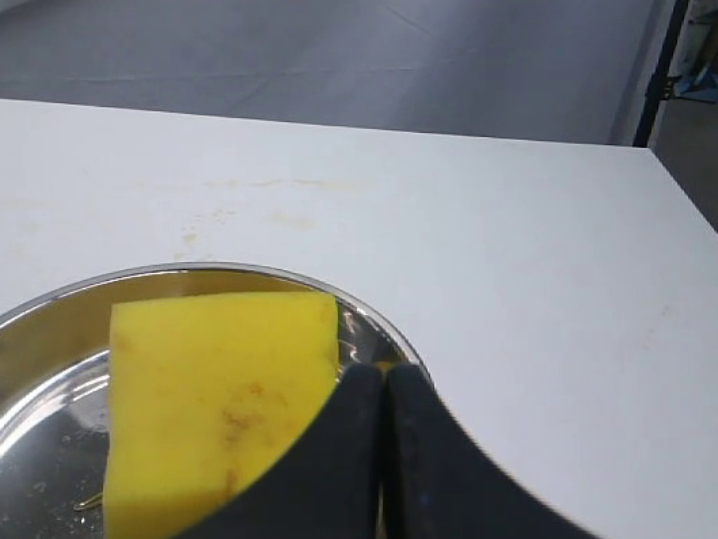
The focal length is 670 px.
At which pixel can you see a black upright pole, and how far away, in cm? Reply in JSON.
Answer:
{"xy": [669, 42], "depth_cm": 104.7}

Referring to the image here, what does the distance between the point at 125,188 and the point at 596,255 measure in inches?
14.70

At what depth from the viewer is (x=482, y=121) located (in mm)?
1188

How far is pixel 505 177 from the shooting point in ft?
2.00

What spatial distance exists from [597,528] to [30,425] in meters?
0.28

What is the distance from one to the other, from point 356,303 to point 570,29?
900 millimetres

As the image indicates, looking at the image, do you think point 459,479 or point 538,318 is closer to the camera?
point 459,479

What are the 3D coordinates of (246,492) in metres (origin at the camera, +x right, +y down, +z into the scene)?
(-0.013, 0.025, 0.076)

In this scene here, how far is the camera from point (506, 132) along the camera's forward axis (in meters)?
1.20

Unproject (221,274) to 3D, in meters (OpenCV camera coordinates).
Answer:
(-0.079, 0.003, 0.390)

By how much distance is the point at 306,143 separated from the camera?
0.64 metres

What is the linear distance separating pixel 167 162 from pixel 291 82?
629 mm

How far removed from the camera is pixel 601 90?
113.7 centimetres

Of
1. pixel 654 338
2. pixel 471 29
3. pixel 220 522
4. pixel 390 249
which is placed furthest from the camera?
pixel 471 29

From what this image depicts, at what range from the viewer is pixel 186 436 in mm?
261

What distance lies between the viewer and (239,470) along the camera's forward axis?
249mm

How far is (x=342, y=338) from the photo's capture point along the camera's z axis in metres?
0.37

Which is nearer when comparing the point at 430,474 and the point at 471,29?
the point at 430,474
